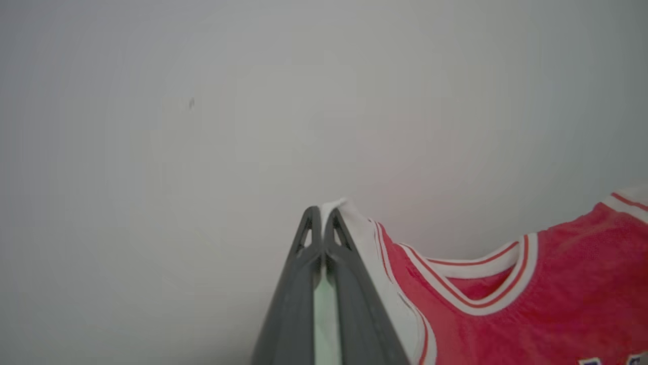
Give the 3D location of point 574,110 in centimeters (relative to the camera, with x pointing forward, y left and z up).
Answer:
(28.1, -29.8, 8.0)

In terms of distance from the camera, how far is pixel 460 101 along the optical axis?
268 millimetres

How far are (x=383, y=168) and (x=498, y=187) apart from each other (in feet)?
0.510

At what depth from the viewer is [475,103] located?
0.886 ft

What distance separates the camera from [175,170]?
271mm

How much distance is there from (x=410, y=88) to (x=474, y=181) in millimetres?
144

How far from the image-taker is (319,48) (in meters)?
0.241

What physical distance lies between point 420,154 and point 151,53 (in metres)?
0.302

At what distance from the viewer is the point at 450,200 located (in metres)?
0.313

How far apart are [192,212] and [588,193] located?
1.714 ft

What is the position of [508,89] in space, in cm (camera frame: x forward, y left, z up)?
(26.7, -20.3, 9.6)

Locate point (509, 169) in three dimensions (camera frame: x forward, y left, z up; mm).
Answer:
(303, -230, 10)

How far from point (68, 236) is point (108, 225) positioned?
57mm

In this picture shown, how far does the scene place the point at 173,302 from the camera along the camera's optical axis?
1.120ft

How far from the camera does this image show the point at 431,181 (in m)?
0.300

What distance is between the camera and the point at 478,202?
0.317m

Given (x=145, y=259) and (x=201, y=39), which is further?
(x=145, y=259)

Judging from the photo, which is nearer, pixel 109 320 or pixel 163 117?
pixel 163 117

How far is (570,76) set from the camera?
266 millimetres

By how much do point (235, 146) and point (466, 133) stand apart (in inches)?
10.14

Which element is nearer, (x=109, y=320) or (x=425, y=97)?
(x=425, y=97)
